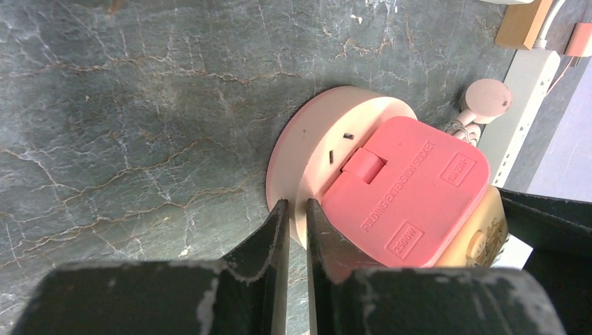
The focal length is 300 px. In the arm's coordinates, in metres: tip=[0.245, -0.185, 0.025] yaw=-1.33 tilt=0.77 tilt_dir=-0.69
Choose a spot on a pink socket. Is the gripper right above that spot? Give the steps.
Pink socket: at (405, 202)
Spot straight below the gripper: (271, 187)
Gap right in the image ≈ 0.030 m
Gap up in the image ≈ 0.010 m (measured parallel to the ground, though from here the point appears below the landing spot)
Image right, in the arm's axes = (cos(yaw), sin(yaw)) = (cos(-1.33), sin(-1.33)) = (0.238, -0.971)
Image up, in the arm's axes = (-sin(yaw), cos(yaw)) = (0.971, 0.238)
Move = gap right × image right + gap up × image up = 0.030 × (0.238, -0.971) + 0.010 × (0.971, 0.238) = (0.017, -0.027) m
Goal = tip + move = (0.245, -0.185) + (0.017, -0.027) = (0.262, -0.212) m
Distance to move = √(0.017² + (-0.027)²) = 0.032 m
Lined up (within 0.02 m)? 0.032 ≥ 0.02, so no
